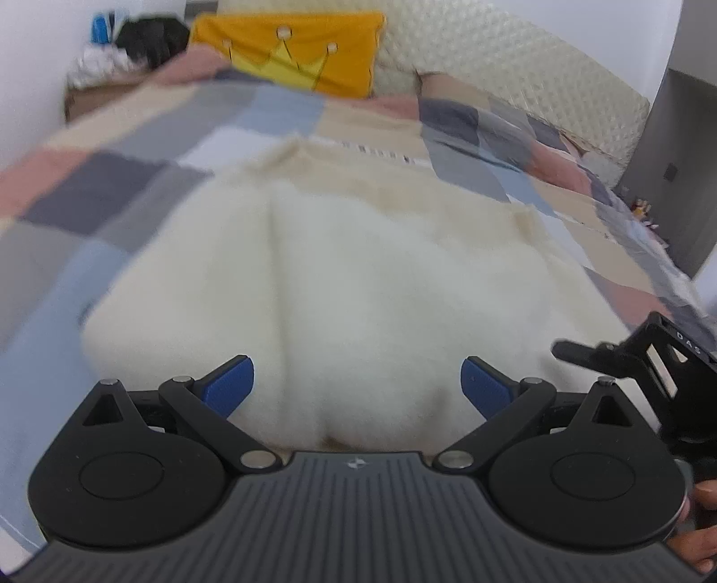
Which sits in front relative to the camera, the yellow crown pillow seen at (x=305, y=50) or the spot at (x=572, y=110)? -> the yellow crown pillow seen at (x=305, y=50)
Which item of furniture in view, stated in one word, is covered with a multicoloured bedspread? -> Bed
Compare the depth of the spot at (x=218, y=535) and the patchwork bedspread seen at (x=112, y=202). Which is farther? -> the patchwork bedspread seen at (x=112, y=202)
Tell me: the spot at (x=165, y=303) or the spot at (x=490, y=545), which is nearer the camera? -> the spot at (x=490, y=545)
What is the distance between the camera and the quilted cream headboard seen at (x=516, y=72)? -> 94.4 cm
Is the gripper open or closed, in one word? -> Open
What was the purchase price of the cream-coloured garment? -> The price of the garment cannot be determined from the photo.
